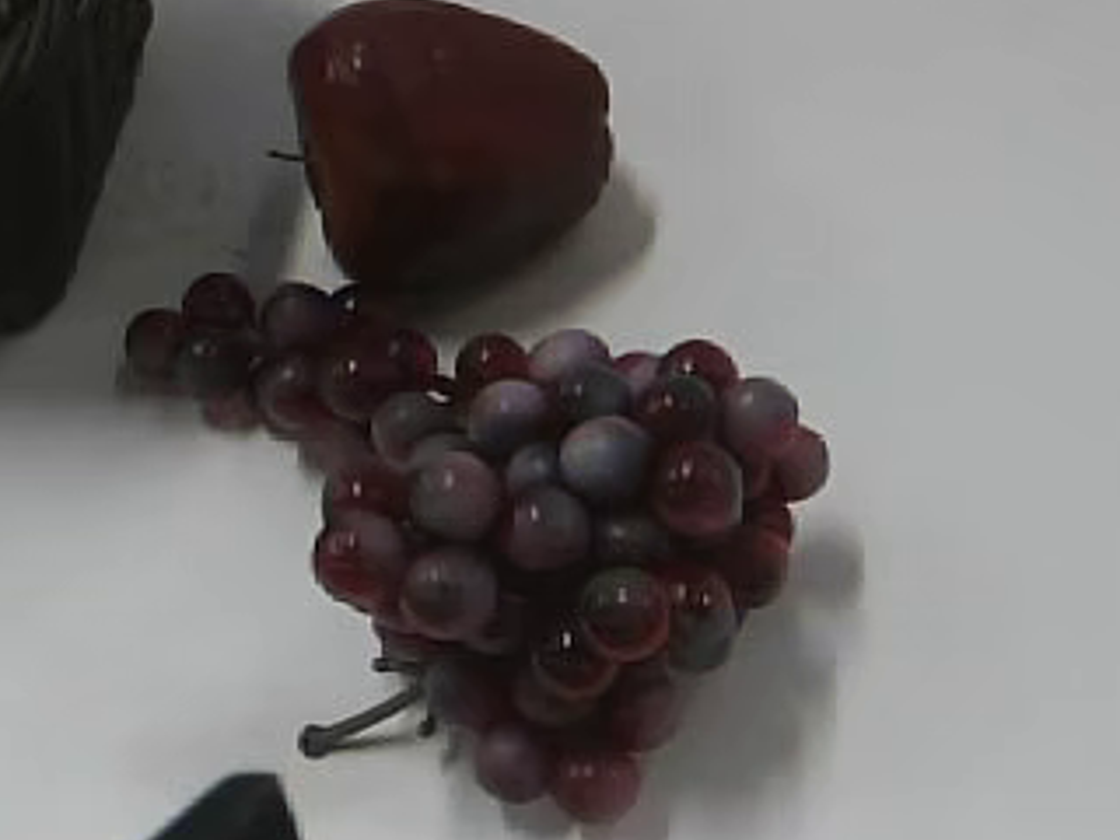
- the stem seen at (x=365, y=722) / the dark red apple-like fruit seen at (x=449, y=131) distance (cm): 15.2
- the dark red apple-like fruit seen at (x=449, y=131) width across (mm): 82
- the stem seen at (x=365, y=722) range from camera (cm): 38.7
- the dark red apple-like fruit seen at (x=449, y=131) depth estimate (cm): 43.4
